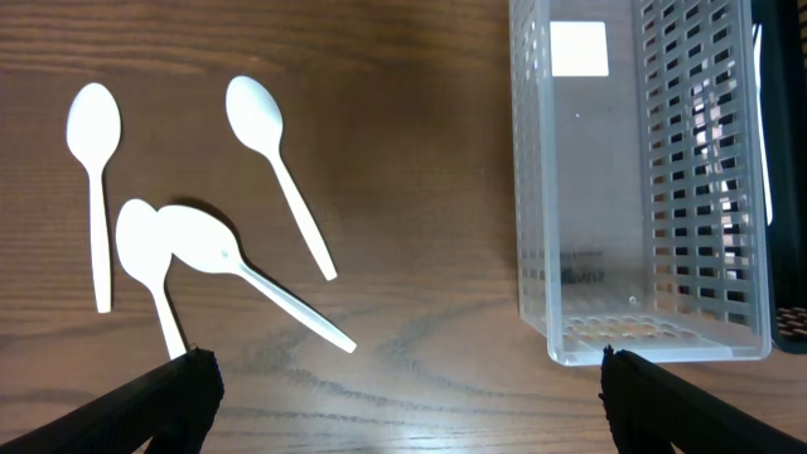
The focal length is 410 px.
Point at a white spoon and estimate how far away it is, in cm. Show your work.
Position in the image: (93, 117)
Edge pixels: (93, 83), (93, 284)
Apparent size = 284 - 83 = 201 px
True size ~ 14.8 cm
Distance = focal length * true size / apparent size = 410 * 14.8 / 201 = 30.2 cm
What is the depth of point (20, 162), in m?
0.294
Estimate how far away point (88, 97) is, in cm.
29.9
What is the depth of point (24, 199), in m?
0.293
